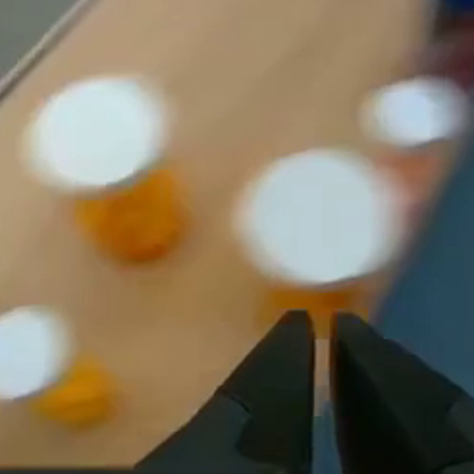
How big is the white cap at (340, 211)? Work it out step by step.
Actual size ≈ 4.8 cm
Edge pixels: (241, 237), (396, 198)
Size in the image = sqrt((396 - 241)^2 + (237 - 198)^2) = 160 px
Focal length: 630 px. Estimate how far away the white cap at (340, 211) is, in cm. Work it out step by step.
Distance from the camera = focal length * actual size / size in the image = 630 * 4.8 / 160 = 18.9 cm
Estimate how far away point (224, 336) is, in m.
0.239
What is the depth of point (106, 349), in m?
0.239
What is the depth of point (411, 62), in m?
0.294
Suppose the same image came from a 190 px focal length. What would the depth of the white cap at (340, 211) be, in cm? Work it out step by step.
Distance from the camera = focal length * actual size / size in the image = 190 * 4.8 / 160 = 5.7 cm
